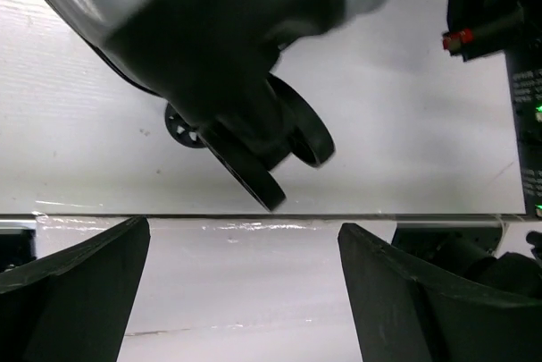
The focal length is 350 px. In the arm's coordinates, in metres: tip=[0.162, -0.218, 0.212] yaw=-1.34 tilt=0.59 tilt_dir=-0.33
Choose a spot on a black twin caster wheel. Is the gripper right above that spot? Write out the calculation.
Black twin caster wheel: pixel (301, 127)
Spot straight below the gripper: (178, 126)
Offset right in the picture ≈ 0.037 m
Offset up in the picture ≈ 0.034 m
Picture right, in the arm's axes = (cos(yaw), sin(yaw)) = (cos(-1.34), sin(-1.34)) = (0.229, -0.973)
Picture up, in the arm's axes = (-sin(yaw), cos(yaw)) = (0.973, 0.229)
Move = offset right × picture right + offset up × picture up = 0.037 × (0.229, -0.973) + 0.034 × (0.973, 0.229) = (0.042, -0.028) m
New position = tip + move = (0.162, -0.218) + (0.042, -0.028) = (0.204, -0.246) m
Length of the move = √(0.042² + (-0.028)²) = 0.050 m
Lined up (within 0.02 m)? 0.050 ≥ 0.02, so no
